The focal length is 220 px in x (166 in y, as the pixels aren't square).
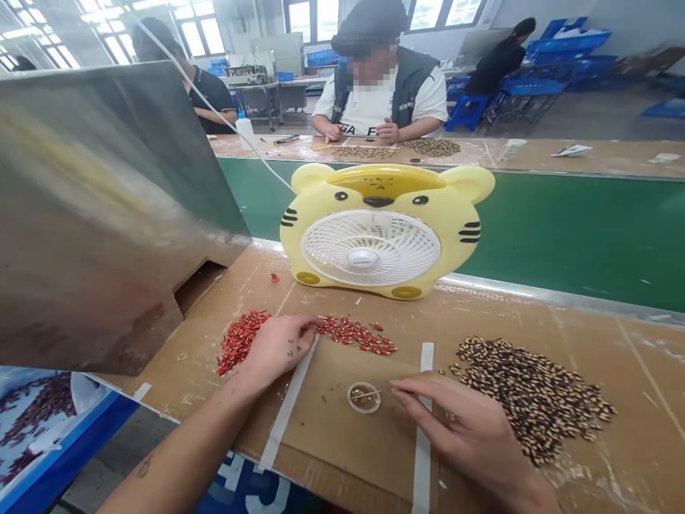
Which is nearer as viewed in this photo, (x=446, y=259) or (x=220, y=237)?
(x=446, y=259)

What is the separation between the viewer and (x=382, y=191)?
0.247 m

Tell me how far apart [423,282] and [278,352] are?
250 mm

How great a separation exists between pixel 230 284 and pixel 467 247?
0.409 meters

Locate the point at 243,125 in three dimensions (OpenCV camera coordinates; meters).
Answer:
(-0.423, -0.750, 0.883)

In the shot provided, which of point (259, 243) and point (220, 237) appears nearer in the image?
point (220, 237)

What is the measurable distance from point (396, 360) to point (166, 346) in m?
0.376

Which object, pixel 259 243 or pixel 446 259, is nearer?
pixel 446 259

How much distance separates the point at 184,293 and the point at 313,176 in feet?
1.318

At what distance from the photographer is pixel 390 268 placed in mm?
340

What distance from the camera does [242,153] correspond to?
918 mm

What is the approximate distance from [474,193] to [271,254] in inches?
15.23

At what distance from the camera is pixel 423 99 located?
1.016 m

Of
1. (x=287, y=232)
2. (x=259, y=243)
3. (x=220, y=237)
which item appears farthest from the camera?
(x=259, y=243)

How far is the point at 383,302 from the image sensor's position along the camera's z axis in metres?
0.432

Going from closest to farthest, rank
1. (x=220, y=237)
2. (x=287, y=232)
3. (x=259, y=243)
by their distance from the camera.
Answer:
(x=287, y=232) < (x=220, y=237) < (x=259, y=243)

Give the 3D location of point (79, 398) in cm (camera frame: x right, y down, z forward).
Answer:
(-57.5, 41.5, 38.1)

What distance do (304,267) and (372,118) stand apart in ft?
3.653

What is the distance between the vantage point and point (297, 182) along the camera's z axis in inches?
10.20

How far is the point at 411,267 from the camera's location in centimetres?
33.8

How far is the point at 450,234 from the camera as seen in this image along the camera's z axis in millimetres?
294

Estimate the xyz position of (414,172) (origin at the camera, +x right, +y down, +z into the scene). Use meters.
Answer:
(0.068, -0.109, 0.238)

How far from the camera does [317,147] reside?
1.018m
